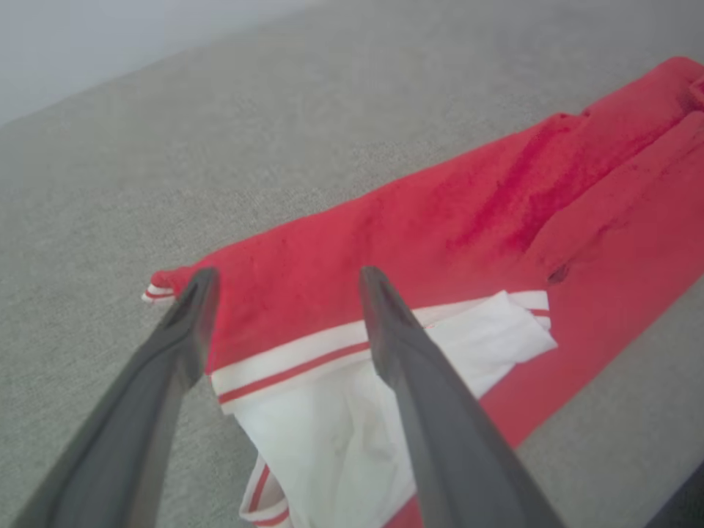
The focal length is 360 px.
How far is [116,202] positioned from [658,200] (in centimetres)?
36.9

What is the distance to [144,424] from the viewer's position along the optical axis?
0.06 meters

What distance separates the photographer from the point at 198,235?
22.6cm

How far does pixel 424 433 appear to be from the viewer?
6.8cm

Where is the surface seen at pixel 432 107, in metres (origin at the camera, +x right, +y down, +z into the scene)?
(0.065, -0.127, 0.297)

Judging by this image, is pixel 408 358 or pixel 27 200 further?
pixel 27 200

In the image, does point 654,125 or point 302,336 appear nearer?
point 302,336

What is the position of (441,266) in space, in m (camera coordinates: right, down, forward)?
(0.052, 0.001, 0.218)

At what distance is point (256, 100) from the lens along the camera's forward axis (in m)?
0.30

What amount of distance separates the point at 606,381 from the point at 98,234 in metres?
0.33

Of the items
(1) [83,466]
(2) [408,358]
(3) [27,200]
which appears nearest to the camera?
(1) [83,466]

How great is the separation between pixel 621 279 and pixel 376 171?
6.33 inches

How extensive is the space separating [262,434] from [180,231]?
140 mm

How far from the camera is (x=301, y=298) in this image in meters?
0.20

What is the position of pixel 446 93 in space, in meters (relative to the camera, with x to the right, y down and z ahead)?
(0.079, -0.142, 0.306)

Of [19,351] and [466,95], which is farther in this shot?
[466,95]

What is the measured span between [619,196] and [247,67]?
12.40 inches

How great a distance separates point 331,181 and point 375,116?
78mm

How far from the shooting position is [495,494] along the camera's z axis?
0.185 ft

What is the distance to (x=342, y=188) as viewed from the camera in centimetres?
25.0

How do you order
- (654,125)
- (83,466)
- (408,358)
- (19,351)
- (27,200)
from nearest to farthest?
(83,466)
(408,358)
(19,351)
(27,200)
(654,125)

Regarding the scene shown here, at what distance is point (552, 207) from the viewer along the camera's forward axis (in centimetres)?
24.4

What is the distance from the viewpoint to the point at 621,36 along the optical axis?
37.5cm
